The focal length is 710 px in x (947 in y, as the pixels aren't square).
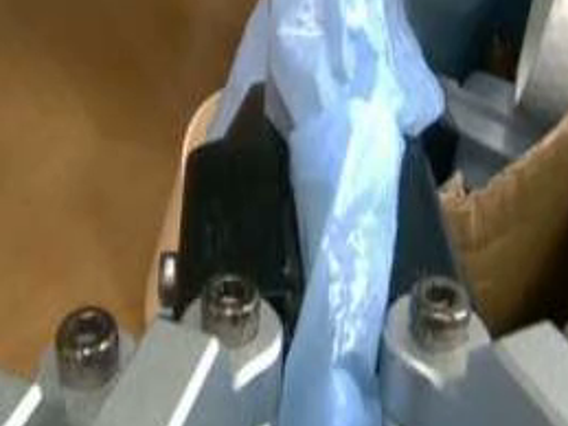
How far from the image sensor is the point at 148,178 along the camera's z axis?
40.13 inches

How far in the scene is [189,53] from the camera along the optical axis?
1150 millimetres

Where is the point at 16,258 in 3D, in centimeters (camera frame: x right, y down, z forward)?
(-33.9, 4.2, 88.5)

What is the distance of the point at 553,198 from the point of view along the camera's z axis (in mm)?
122

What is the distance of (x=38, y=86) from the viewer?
3.275ft

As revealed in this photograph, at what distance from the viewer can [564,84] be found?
4.89 inches

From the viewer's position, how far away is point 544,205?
0.401 ft

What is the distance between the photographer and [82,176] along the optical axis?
973 mm

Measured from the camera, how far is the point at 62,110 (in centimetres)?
100.2

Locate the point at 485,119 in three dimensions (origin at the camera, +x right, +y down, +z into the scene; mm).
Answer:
(39, -14, 141)

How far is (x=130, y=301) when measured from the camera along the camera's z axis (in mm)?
925
